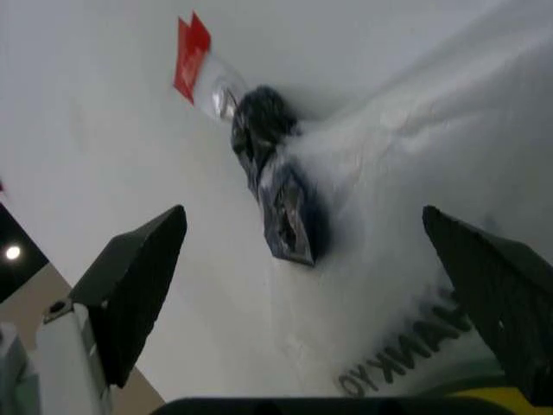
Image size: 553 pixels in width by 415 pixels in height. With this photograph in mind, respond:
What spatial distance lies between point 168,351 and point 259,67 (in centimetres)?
52.1

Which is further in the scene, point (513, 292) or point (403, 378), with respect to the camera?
point (403, 378)

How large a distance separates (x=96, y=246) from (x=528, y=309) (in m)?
0.644

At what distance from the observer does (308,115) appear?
0.201m

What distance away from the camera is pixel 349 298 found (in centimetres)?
20.0

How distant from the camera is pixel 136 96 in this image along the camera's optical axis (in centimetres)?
30.7

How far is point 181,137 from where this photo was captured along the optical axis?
0.294 metres

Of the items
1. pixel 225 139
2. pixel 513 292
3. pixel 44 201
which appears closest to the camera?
pixel 513 292

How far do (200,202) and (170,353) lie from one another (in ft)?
1.229

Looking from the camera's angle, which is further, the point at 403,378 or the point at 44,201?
the point at 44,201

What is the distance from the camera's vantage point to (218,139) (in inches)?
10.43

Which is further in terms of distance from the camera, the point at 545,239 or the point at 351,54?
the point at 351,54

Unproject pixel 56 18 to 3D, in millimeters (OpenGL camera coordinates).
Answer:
(-261, 172, -332)

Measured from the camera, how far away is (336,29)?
17.0 centimetres

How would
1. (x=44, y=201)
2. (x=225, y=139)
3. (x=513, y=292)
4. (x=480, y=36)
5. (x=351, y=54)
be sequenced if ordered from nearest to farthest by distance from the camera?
(x=513, y=292)
(x=480, y=36)
(x=351, y=54)
(x=225, y=139)
(x=44, y=201)

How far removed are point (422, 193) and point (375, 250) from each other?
1.58 inches

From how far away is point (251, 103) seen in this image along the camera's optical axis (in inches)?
8.26

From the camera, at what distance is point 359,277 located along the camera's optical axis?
0.621ft

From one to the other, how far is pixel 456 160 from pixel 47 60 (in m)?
0.487

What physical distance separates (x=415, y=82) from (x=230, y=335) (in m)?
0.356

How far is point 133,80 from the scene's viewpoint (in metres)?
0.300

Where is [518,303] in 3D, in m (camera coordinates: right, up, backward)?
(0.069, -0.020, -0.077)

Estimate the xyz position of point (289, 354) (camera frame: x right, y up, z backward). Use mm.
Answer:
(20, -135, -346)
